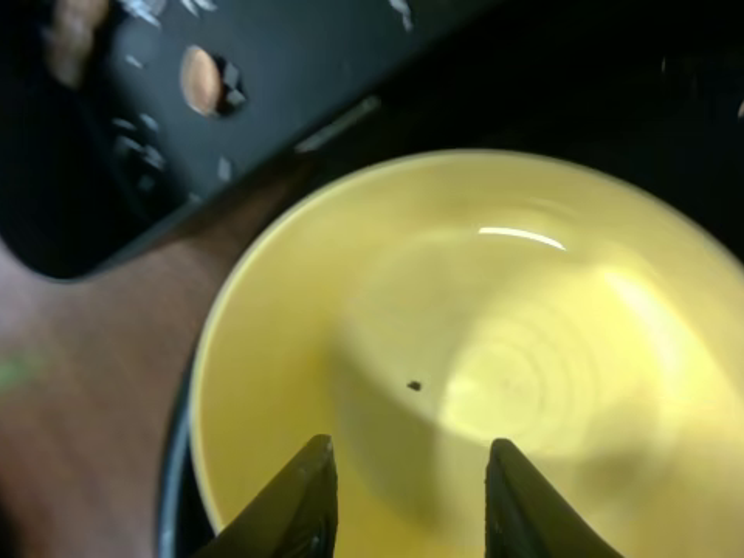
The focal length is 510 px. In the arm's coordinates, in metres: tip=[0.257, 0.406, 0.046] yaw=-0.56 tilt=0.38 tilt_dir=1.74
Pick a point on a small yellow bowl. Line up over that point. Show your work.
Small yellow bowl: at (479, 299)
Spot straight below the gripper: (439, 389)
Error right in the image ≈ 0.010 m
Error up in the image ≈ 0.025 m
Image right, in the arm's axes = (cos(yaw), sin(yaw)) = (cos(-0.56), sin(-0.56)) = (0.847, -0.531)
Image up, in the arm's axes = (-sin(yaw), cos(yaw)) = (0.531, 0.847)
Move = error right × image right + error up × image up = 0.010 × (0.847, -0.531) + 0.025 × (0.531, 0.847) = (0.022, 0.016) m
New position = tip + move = (0.257, 0.406) + (0.022, 0.016) = (0.279, 0.422) m
Distance to move = √(0.022² + 0.016²) = 0.027 m
Lined up already (within 0.02 m)? 0.027 ≥ 0.02, so no
